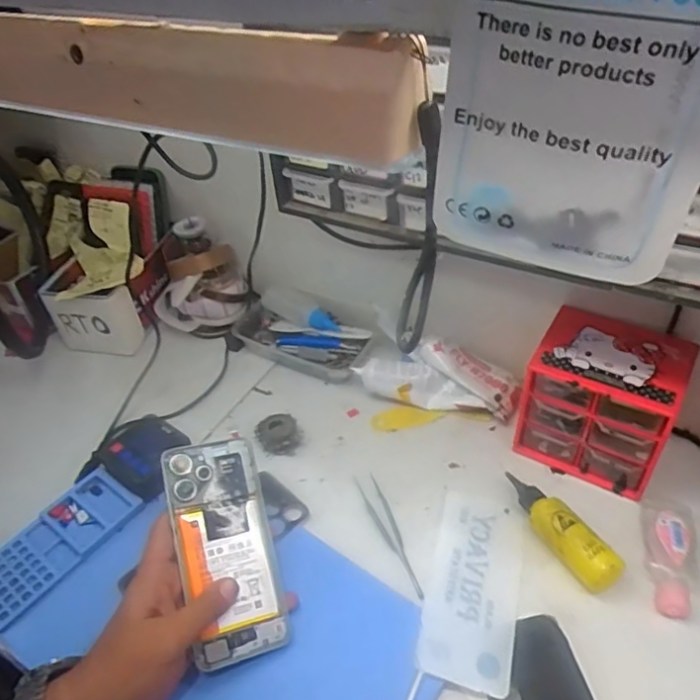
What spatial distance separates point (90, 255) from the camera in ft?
2.583

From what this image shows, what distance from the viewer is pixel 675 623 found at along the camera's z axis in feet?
1.517

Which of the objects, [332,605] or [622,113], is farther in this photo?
[332,605]

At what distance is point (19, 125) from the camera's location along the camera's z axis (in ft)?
2.960

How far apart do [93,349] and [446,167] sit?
27.33 inches

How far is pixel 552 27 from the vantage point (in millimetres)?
165

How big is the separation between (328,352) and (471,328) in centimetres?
17.2

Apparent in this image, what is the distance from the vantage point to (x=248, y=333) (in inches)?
29.52

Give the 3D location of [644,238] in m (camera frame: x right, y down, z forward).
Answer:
(0.095, -0.036, 0.191)

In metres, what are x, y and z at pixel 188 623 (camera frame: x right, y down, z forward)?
(-0.114, 0.192, 0.418)

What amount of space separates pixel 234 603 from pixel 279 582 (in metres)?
0.040

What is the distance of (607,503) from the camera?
546mm

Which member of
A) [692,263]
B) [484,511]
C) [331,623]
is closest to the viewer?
[692,263]

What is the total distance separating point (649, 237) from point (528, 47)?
2.77 inches

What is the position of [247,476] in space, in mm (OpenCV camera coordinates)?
(-88, 108, 509)

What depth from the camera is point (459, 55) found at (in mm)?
186

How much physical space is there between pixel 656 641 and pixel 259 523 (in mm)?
324

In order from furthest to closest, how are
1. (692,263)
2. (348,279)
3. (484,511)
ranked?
(348,279), (484,511), (692,263)

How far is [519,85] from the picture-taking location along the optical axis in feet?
0.590

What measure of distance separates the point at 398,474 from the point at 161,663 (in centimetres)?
27.4

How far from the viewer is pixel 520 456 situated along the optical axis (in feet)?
1.933

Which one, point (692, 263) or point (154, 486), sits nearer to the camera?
point (692, 263)

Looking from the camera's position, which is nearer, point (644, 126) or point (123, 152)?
point (644, 126)
